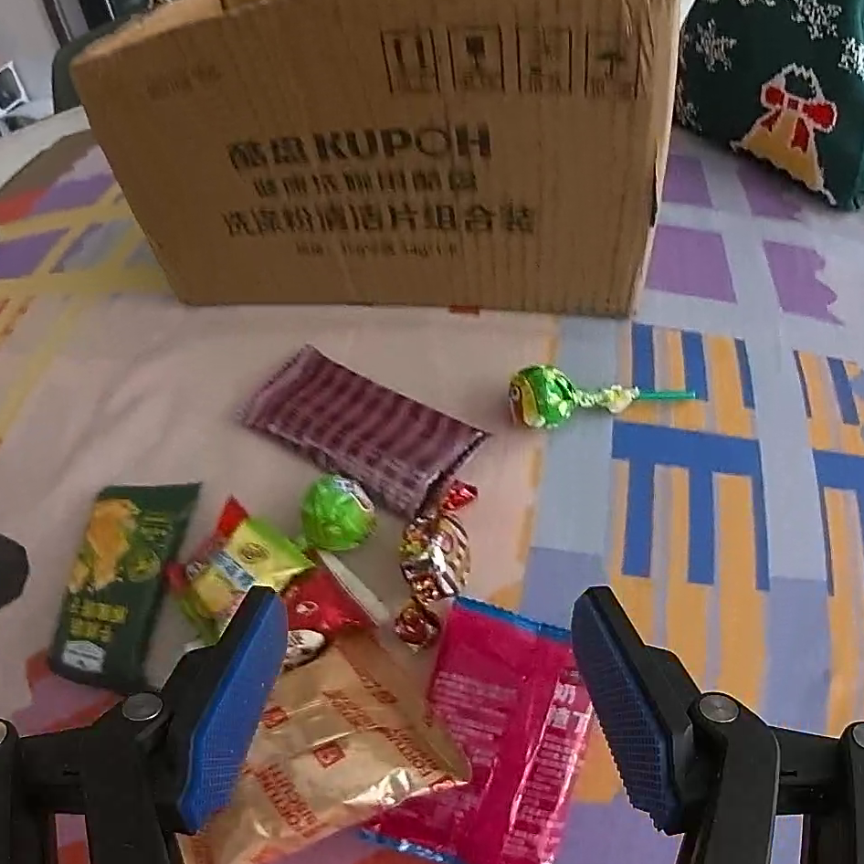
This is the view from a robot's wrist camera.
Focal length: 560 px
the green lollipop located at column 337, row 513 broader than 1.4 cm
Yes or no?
yes
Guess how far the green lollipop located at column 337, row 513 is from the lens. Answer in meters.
0.174 m
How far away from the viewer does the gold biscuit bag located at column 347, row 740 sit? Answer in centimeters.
12.6 cm
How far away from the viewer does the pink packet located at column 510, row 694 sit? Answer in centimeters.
14.3 cm
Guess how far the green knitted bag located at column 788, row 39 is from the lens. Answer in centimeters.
21.2 cm
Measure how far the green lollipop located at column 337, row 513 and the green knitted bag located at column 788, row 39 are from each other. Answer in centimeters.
35.1 cm
